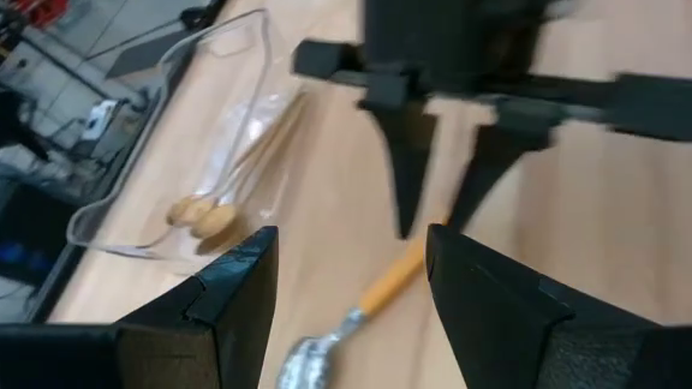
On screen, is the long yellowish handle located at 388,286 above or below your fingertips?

below

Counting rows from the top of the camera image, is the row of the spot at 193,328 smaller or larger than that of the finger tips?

larger

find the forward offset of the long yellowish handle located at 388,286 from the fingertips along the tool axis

approximately 5.2 inches

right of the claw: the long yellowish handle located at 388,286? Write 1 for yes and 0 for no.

1

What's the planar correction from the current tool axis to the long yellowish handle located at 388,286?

1.7 inches right and 4.3 inches down

